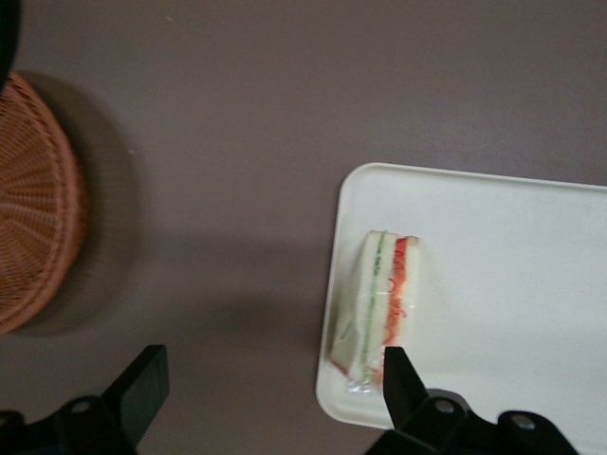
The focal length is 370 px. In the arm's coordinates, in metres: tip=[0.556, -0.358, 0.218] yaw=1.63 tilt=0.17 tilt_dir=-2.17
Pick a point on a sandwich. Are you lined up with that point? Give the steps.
Sandwich: pixel (383, 300)
Spot straight below the gripper: (321, 270)
Error right in the image ≈ 0.059 m
Error up in the image ≈ -0.016 m
Image right, in the arm's axes = (cos(yaw), sin(yaw)) = (cos(1.63), sin(1.63)) = (-0.059, 0.998)
Image up, in the arm's axes = (-sin(yaw), cos(yaw)) = (-0.998, -0.059)
Move = error right × image right + error up × image up = 0.059 × (-0.059, 0.998) + (-0.016) × (-0.998, -0.059) = (0.012, 0.060) m
Goal = tip + move = (0.556, -0.358) + (0.012, 0.060) = (0.568, -0.298) m
Distance to move = √(0.012² + 0.060²) = 0.061 m
Lined up (within 0.02 m)? 0.061 ≥ 0.02, so no
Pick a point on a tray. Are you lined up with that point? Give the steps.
Tray: pixel (511, 285)
Spot straight below the gripper: (321, 270)
Error right in the image ≈ 0.184 m
Error up in the image ≈ -0.013 m
Image right, in the arm's axes = (cos(yaw), sin(yaw)) = (cos(1.63), sin(1.63)) = (-0.059, 0.998)
Image up, in the arm's axes = (-sin(yaw), cos(yaw)) = (-0.998, -0.059)
Move = error right × image right + error up × image up = 0.184 × (-0.059, 0.998) + (-0.013) × (-0.998, -0.059) = (0.002, 0.184) m
Goal = tip + move = (0.556, -0.358) + (0.002, 0.184) = (0.558, -0.174) m
Distance to move = √(0.002² + 0.184²) = 0.184 m
Lined up (within 0.02 m)? 0.184 ≥ 0.02, so no
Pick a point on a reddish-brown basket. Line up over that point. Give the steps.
Reddish-brown basket: pixel (34, 236)
Spot straight below the gripper: (321, 270)
Error right in the image ≈ -0.308 m
Error up in the image ≈ 0.037 m
Image right, in the arm's axes = (cos(yaw), sin(yaw)) = (cos(1.63), sin(1.63)) = (-0.059, 0.998)
Image up, in the arm's axes = (-sin(yaw), cos(yaw)) = (-0.998, -0.059)
Move = error right × image right + error up × image up = -0.308 × (-0.059, 0.998) + 0.037 × (-0.998, -0.059) = (-0.019, -0.310) m
Goal = tip + move = (0.556, -0.358) + (-0.019, -0.310) = (0.537, -0.668) m
Distance to move = √((-0.019)² + (-0.310)²) = 0.311 m
Lined up to begin with (within 0.02 m)? 0.311 ≥ 0.02, so no
